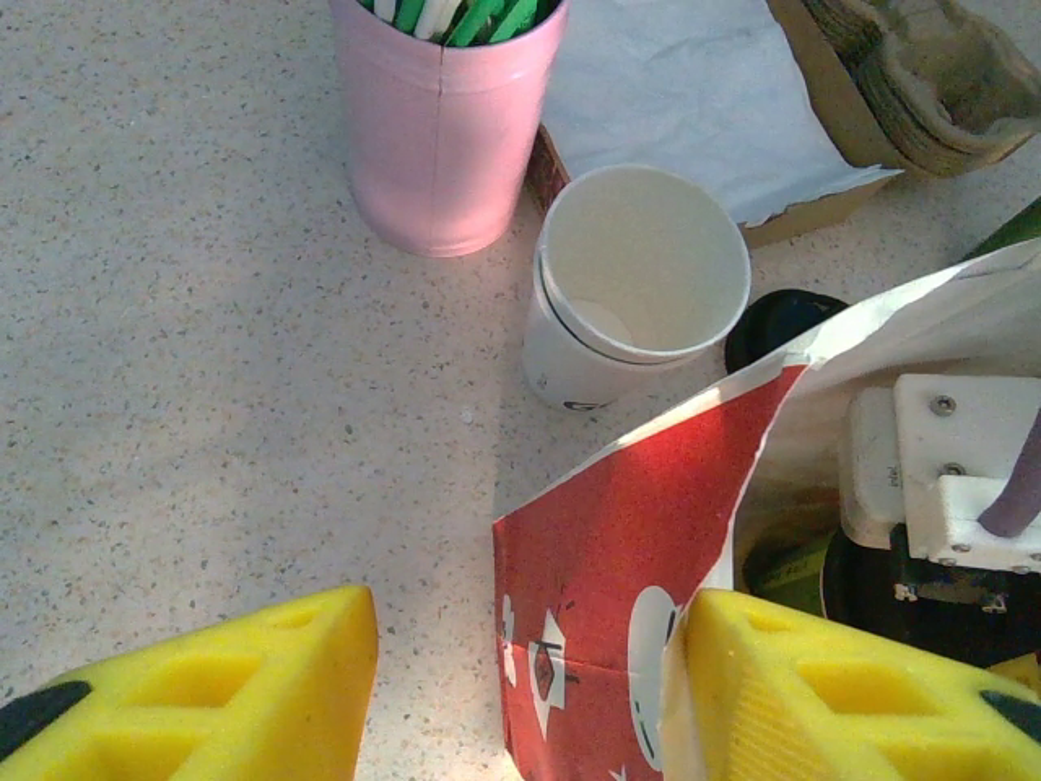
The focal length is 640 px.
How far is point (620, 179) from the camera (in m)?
0.27
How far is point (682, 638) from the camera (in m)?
0.09
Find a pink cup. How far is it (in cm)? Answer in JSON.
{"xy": [443, 137], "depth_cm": 28.2}
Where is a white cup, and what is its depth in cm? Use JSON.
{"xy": [635, 285], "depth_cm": 32.6}
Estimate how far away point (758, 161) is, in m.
0.41
